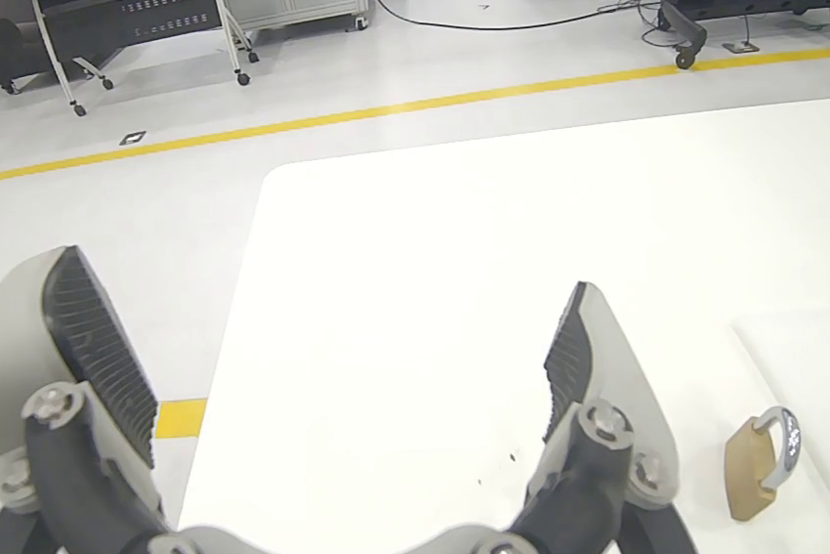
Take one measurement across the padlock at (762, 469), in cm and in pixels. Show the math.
Real size ≈ 4.7 cm
Edges: (762, 415), (762, 511)
Size in pixels = 511 - 415 = 96 px
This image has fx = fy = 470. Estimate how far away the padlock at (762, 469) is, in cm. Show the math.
Distance = focal length · real size / size in pixels = 470 · 4.7 / 96 = 23.0 cm
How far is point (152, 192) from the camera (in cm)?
194.4
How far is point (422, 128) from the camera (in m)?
1.964
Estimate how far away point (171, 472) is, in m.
1.031
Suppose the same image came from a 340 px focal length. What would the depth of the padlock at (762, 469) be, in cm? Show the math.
Distance = focal length · real size / size in pixels = 340 · 4.7 / 96 = 16.6 cm
